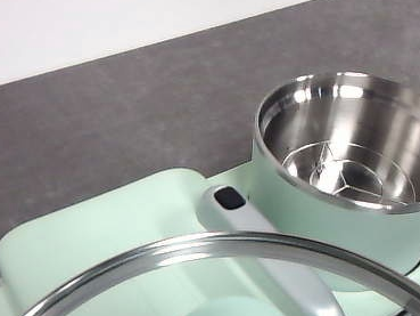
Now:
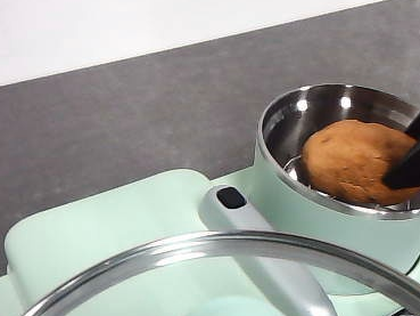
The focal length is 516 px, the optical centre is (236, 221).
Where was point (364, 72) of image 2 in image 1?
[362, 56]
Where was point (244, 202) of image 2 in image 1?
[242, 202]
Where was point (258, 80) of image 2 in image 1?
[253, 70]
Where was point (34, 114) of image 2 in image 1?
[24, 116]
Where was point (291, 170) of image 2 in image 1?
[291, 165]
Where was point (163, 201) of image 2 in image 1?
[158, 203]
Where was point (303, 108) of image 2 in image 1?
[300, 100]
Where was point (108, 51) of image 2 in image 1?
[97, 47]
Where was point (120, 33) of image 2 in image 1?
[108, 28]
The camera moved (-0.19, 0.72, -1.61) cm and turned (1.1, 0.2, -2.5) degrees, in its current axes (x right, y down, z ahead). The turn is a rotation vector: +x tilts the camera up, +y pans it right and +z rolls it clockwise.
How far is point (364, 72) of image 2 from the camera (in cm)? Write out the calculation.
Same point in image 1: (362, 56)
Lens distortion: small
With the camera's turn undone = (362, 56) rotated by (-1.1, -0.2, 2.5) degrees = (366, 73)
Parallax in x = 366 - 364 = 2 px, too small to triangulate
Estimated depth ≈ 74.5 cm
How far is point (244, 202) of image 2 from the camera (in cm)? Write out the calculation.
Same point in image 1: (242, 202)
Lens distortion: small
With the camera's turn undone = (242, 202) rotated by (-1.1, -0.2, 2.5) degrees = (241, 212)
Parallax in y = 212 - 202 = 10 px
Pixels from centre = 212 - 221 = -9 px
Depth = (focal length · move down - pixels from centre · move ahead) / parallax = (516 · 0.72 - (-9) · (-1.61)) / 10 = (371.52 - 14.49) / 10 = 357.03 / 10 = 35.7 cm
